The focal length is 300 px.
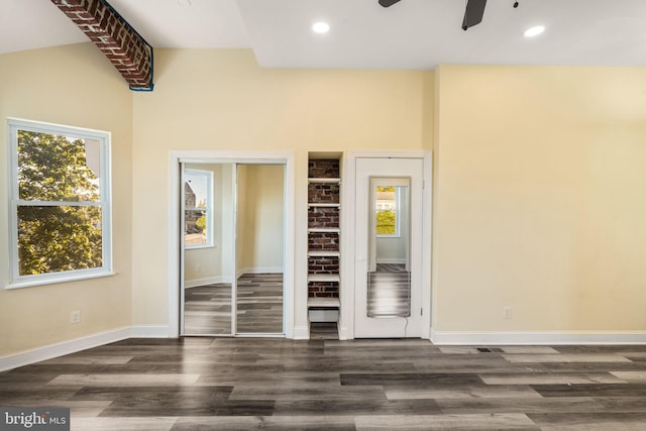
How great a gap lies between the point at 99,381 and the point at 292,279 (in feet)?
6.28

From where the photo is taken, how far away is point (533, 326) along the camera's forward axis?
3.33 meters

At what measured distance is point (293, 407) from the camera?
7.32 ft

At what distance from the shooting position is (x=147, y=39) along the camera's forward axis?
128 inches

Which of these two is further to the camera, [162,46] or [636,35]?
[162,46]

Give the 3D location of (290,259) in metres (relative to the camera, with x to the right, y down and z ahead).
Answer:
(-0.37, 0.51, 3.42)

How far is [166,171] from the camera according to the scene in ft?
11.3

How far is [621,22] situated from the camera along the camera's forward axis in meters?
2.53

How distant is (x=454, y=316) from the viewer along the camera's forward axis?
331 cm

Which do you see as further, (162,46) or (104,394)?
(162,46)

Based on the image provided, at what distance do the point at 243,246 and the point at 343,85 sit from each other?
2.18 meters

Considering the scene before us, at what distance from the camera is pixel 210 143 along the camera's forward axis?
3.41 m

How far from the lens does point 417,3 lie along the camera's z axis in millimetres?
2324

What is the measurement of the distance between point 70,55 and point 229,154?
1.81 metres

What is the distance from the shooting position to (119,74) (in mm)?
3311

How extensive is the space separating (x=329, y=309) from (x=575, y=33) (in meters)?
3.78

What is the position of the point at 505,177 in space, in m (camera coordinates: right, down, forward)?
(2.00, -0.42, 3.29)

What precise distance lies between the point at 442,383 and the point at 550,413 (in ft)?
2.44

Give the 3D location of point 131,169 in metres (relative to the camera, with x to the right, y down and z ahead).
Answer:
(-2.19, -0.53, 3.43)

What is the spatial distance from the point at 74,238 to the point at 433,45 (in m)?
4.15
